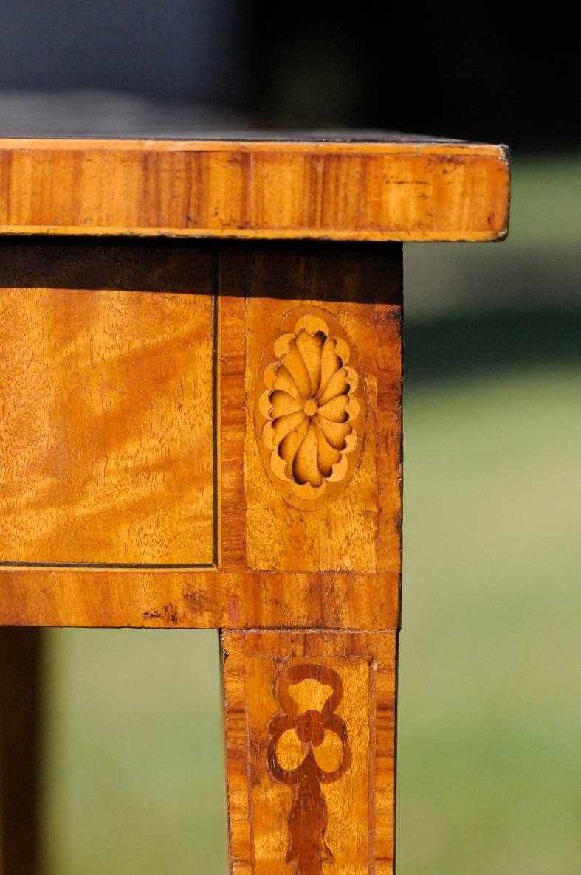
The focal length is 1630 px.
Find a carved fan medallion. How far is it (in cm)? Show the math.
Location: (311, 409)
Opposite edges: (308, 507), (314, 308)
Size in pixels = √((314 - 308)² + (507 - 308)²) = 199 px
Real size ≈ 5.2 cm
Distance = focal length · real size / size in pixels = 1630 · 5.2 / 199 = 42.6 cm
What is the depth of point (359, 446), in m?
0.425
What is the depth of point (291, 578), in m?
0.429
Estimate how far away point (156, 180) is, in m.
0.399
